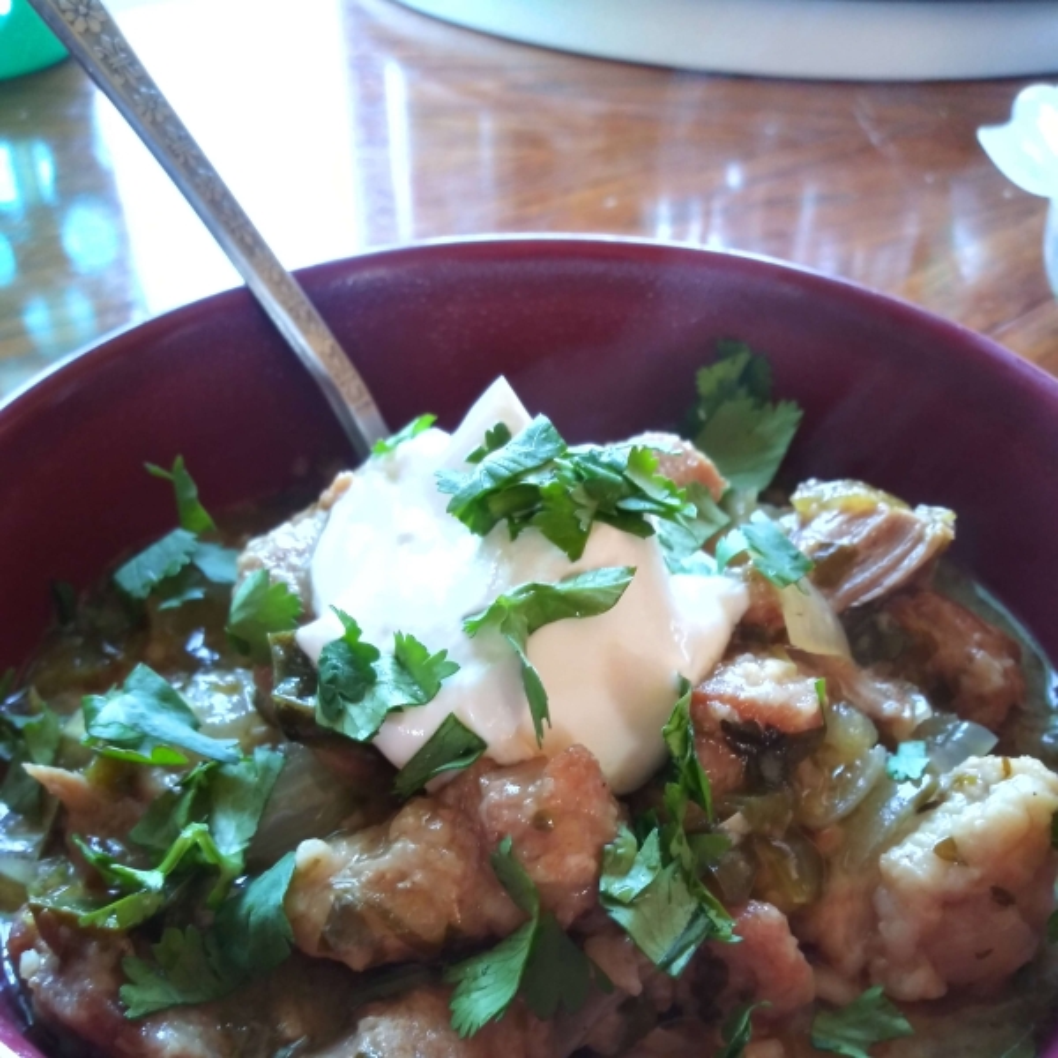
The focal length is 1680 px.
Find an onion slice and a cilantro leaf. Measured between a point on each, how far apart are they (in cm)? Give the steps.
Onion slice: pixel (812, 621), depth ≈ 23.6 cm
Cilantro leaf: pixel (563, 489), depth ≈ 21.7 cm
Difference across the image ≈ 4.0 cm
Depth difference = 23.6 - 21.7 = 1.9 cm
Straight-line distance = √(difference across the image² + depth difference²) = √(4.0² + 1.9²) = 4.4 cm
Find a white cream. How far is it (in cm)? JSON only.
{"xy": [468, 573], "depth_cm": 22.1}
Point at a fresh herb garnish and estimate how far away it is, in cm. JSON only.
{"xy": [667, 863], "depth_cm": 20.3}
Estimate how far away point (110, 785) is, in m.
0.225
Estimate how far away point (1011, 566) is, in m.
0.261
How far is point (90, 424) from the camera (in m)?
0.259
